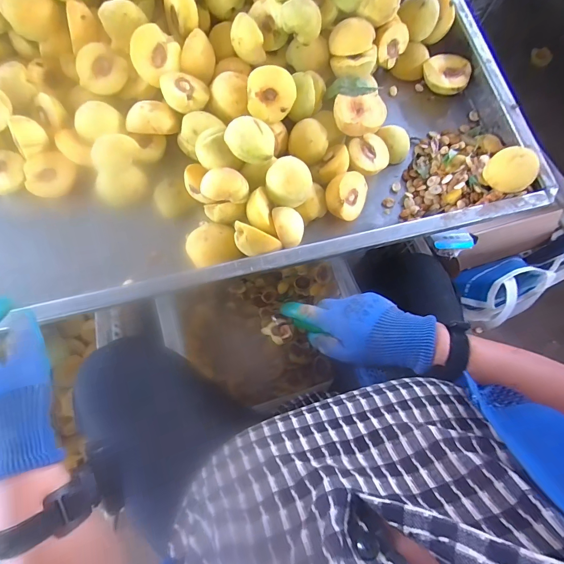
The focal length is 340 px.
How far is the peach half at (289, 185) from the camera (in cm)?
46.7
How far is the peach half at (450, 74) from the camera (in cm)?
57.8
